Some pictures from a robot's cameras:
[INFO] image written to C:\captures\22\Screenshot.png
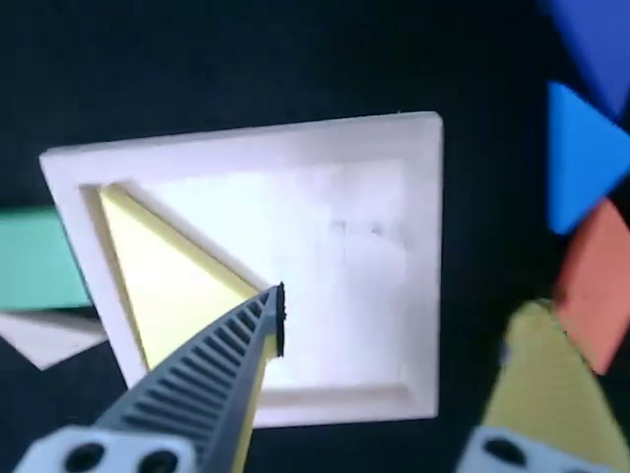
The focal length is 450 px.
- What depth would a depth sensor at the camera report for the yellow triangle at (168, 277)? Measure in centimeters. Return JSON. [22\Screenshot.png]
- {"answer_cm": 15.5}
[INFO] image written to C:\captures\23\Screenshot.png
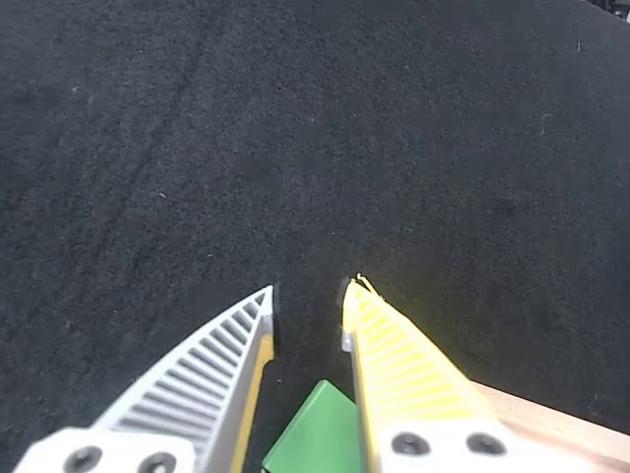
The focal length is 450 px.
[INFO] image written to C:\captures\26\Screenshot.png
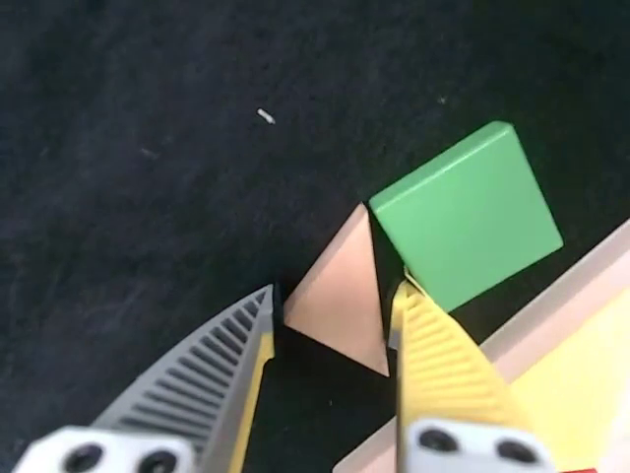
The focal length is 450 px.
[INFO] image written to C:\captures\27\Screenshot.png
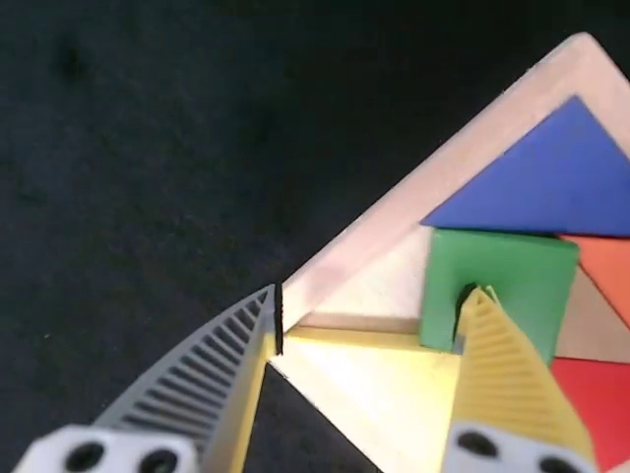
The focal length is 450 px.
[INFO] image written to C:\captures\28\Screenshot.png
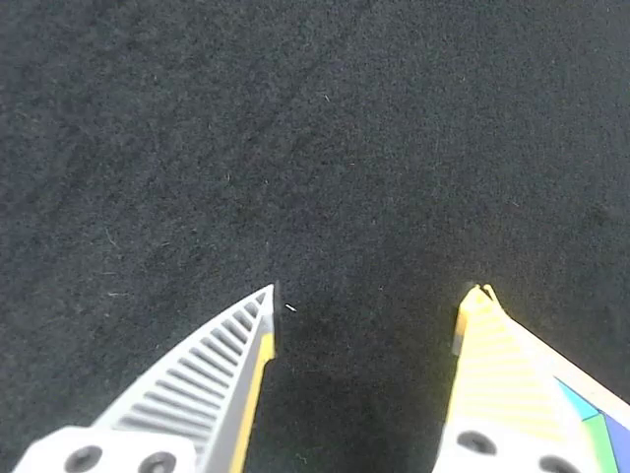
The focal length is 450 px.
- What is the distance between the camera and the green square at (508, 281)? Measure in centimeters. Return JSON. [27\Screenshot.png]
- {"answer_cm": 12.2}
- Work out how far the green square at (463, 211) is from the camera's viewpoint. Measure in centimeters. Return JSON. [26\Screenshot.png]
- {"answer_cm": 10.9}
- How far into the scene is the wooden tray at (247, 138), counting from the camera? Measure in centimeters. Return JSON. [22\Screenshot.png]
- {"answer_cm": 13.4}
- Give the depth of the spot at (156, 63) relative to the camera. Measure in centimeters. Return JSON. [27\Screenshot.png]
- {"answer_cm": 12.1}
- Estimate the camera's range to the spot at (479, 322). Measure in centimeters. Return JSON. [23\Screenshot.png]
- {"answer_cm": 19.1}
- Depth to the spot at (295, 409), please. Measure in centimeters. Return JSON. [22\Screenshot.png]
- {"answer_cm": 18.5}
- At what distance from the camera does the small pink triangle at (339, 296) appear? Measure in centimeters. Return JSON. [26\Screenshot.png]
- {"answer_cm": 12.1}
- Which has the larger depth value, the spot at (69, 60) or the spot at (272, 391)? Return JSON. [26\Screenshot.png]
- {"answer": "spot at (272, 391)"}
